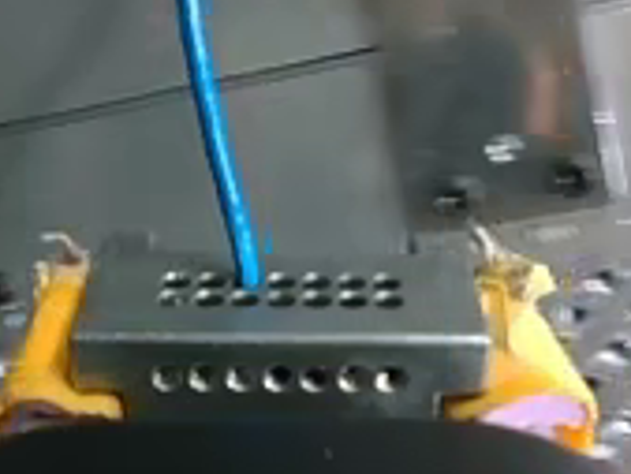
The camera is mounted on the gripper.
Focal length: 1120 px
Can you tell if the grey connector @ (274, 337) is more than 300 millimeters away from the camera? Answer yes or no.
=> No.
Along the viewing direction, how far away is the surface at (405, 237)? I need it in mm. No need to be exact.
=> 308 millimeters.
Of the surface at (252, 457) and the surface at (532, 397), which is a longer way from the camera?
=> The surface at (532, 397).
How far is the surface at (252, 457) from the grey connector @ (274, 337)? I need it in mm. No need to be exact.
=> 29 millimeters.
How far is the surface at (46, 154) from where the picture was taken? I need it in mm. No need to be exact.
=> 321 millimeters.
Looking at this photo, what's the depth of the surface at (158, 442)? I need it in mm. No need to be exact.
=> 86 millimeters.
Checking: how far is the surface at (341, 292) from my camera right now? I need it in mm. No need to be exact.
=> 120 millimeters.
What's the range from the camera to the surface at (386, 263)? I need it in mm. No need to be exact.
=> 124 millimeters.
